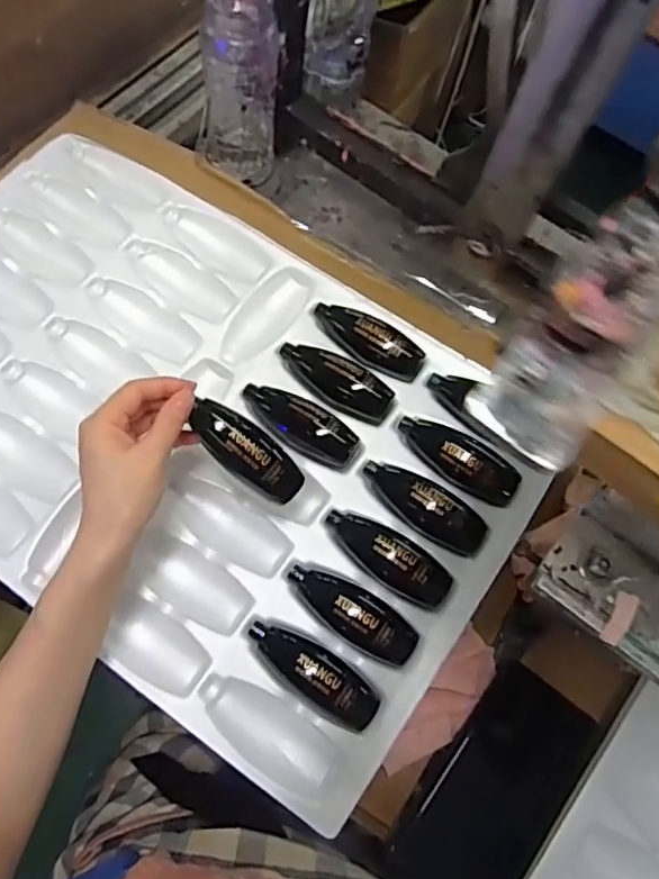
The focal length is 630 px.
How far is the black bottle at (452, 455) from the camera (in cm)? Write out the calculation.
Endpoints: (398, 421), (515, 494)
Real size: about 10.6 cm
Size in pixels = sqrt((515 - 398)^2 + (494 - 421)^2) = 138 px
Distance from the camera = focal length * real size / size in pixels = 630 * 10.6 / 138 = 48.4 cm
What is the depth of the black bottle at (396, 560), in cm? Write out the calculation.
Endpoints: (329, 512), (446, 598)
Real size: about 10.7 cm
Size in pixels = sqrt((446 - 329)^2 + (598 - 512)^2) = 145 px
Distance from the camera = focal length * real size / size in pixels = 630 * 10.7 / 145 = 46.5 cm
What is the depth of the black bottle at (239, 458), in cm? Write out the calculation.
Endpoints: (192, 408), (299, 491)
Real size: about 9.6 cm
Size in pixels = sqrt((299 - 192)^2 + (491 - 408)^2) = 135 px
Distance from the camera = focal length * real size / size in pixels = 630 * 9.6 / 135 = 44.8 cm
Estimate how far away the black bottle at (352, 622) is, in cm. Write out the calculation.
Endpoints: (290, 568), (411, 657)
Real size: about 10.7 cm
Size in pixels = sqrt((411 - 290)^2 + (657 - 568)^2) = 150 px
Distance from the camera = focal length * real size / size in pixels = 630 * 10.7 / 150 = 44.9 cm
